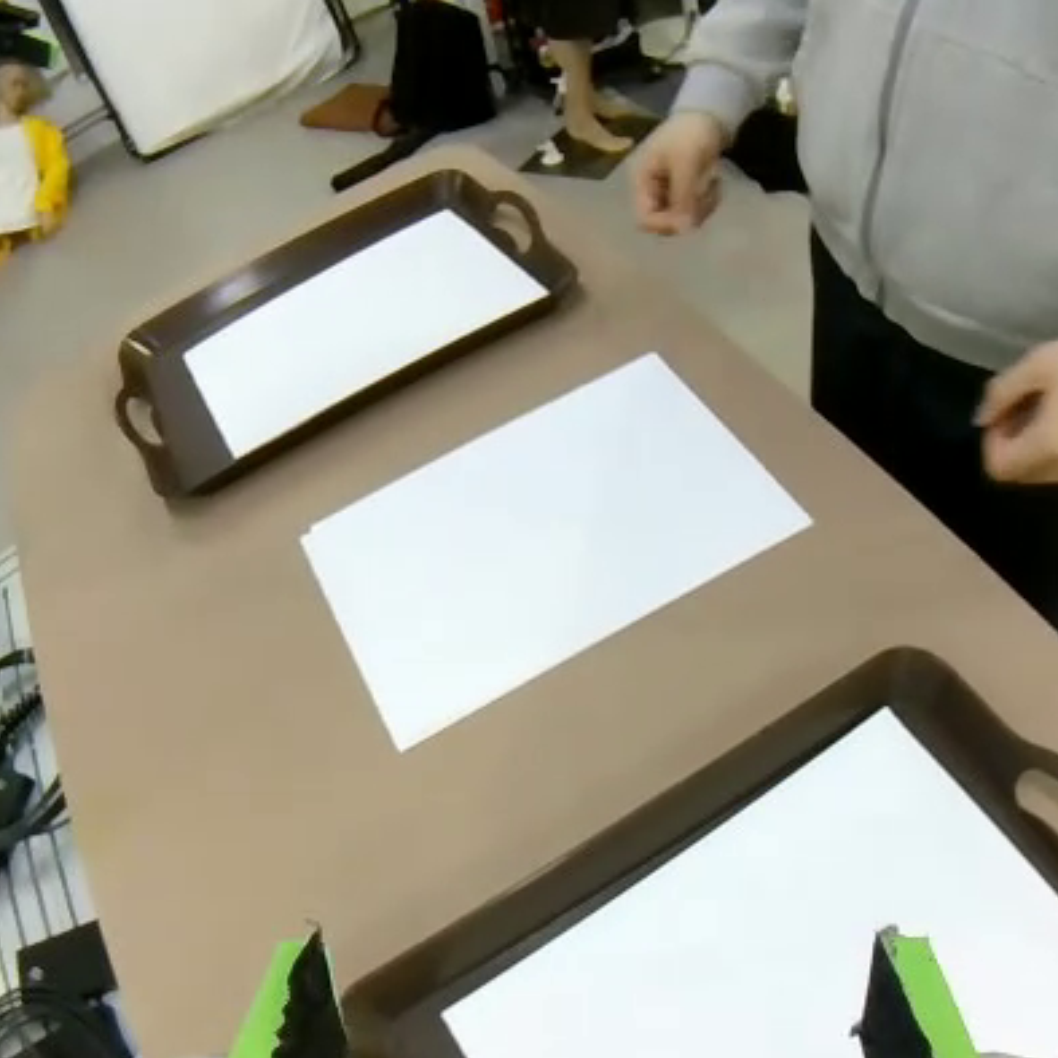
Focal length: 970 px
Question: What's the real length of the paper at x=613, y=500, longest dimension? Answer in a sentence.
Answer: Measured end to end, the paper at x=613, y=500 is approximately 300mm.

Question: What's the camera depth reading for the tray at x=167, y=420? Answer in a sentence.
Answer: The camera sees the tray at x=167, y=420 at a depth of 793mm.

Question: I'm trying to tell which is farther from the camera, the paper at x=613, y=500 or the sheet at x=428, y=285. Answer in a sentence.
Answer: In terms of distance to the camera, between the paper at x=613, y=500 and the sheet at x=428, y=285 the larger belongs to the sheet.

